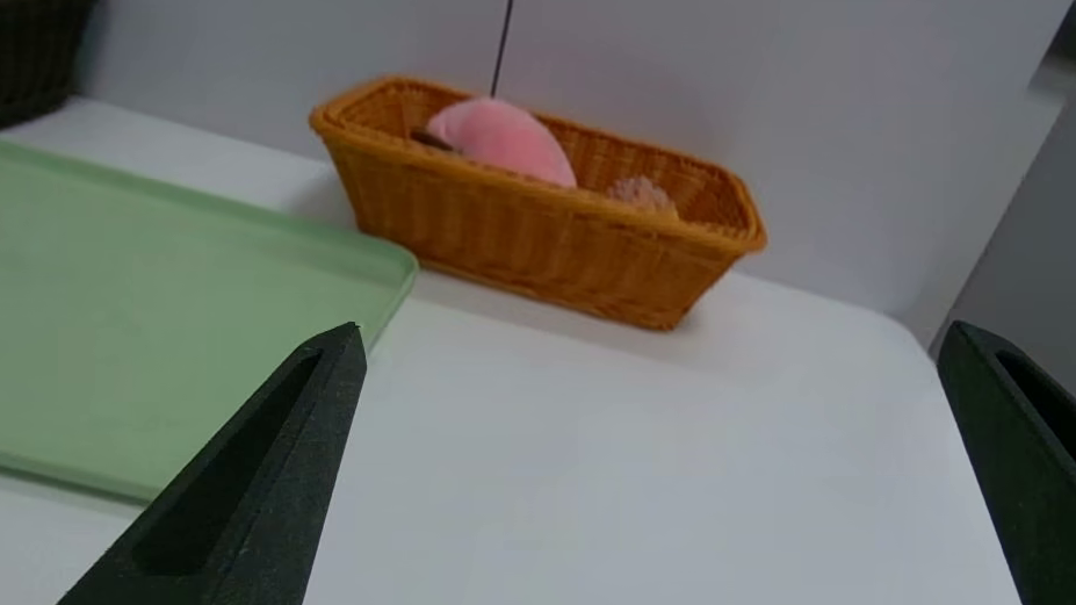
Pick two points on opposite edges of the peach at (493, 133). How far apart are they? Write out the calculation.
Physical size ~ 10.0 cm
Edges: (441, 110), (572, 168)
Size in pixels = sqrt((572 - 441)**2 + (168 - 110)**2) = 143 px
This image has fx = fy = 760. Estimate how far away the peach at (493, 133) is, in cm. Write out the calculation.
Depth = focal length * physical size / size in pixels = 760 * 10.0 / 143 = 53.1 cm
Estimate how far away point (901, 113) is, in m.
0.599
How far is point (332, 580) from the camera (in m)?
0.270
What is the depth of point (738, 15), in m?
0.569
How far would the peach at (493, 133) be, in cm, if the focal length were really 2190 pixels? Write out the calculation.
Depth = focal length * physical size / size in pixels = 2190 * 10.0 / 143 = 153.1 cm
